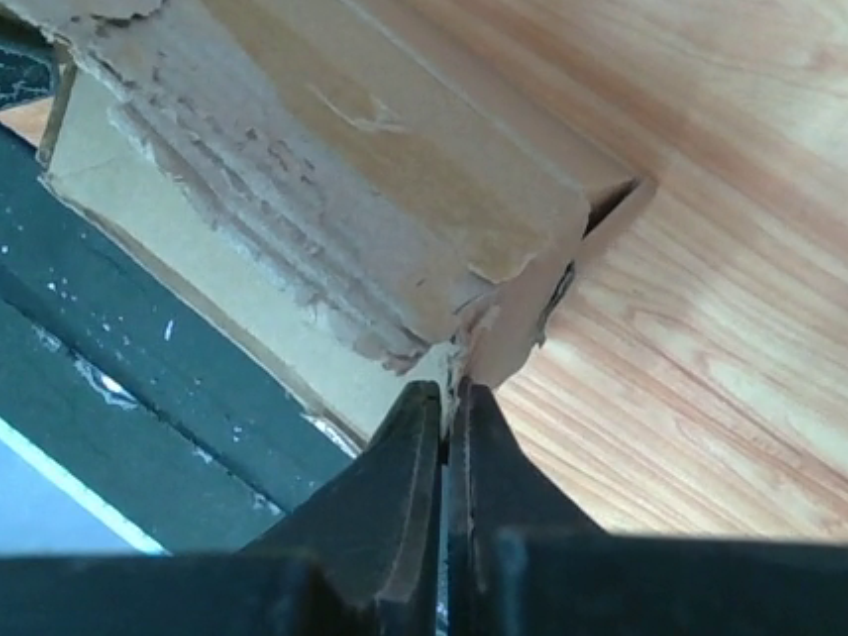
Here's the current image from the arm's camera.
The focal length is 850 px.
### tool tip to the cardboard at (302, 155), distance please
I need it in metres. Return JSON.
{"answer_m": 0.049}

